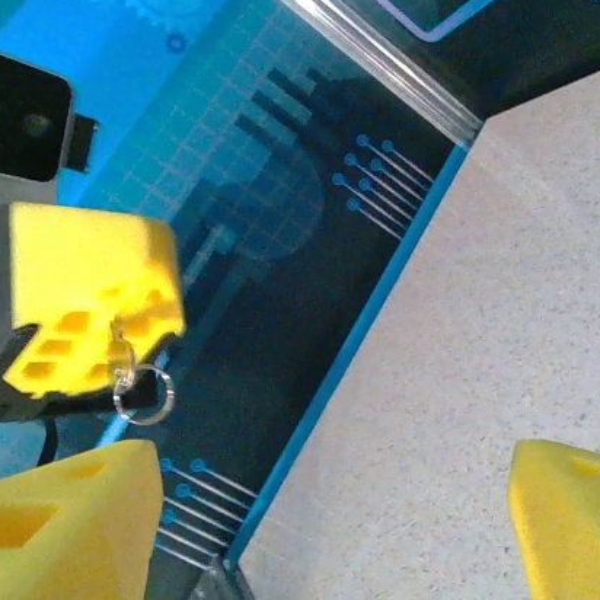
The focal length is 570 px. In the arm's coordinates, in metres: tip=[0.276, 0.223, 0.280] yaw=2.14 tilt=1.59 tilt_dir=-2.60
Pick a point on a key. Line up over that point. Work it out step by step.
Key: pixel (125, 353)
Where the gripper would land: right of the picture
Gap right in the picture ≈ -0.055 m
Gap up in the picture ≈ 0.068 m
Picture right, in the arm's axes = (cos(yaw), sin(yaw)) = (cos(2.14), sin(2.14)) = (-0.539, 0.842)
Picture up, in the arm's axes = (-sin(yaw), cos(yaw)) = (-0.842, -0.539)
Move = gap right × picture right + gap up × picture up = -0.055 × (-0.539, 0.842) + 0.068 × (-0.842, -0.539) = (-0.028, -0.083) m
Target = tip + move = (0.276, 0.223) + (-0.028, -0.083) = (0.248, 0.140) m
Distance to move = √((-0.028)² + (-0.083)²) = 0.088 m
Lined up already (within 0.02 m)? 0.088 ≥ 0.02, so no
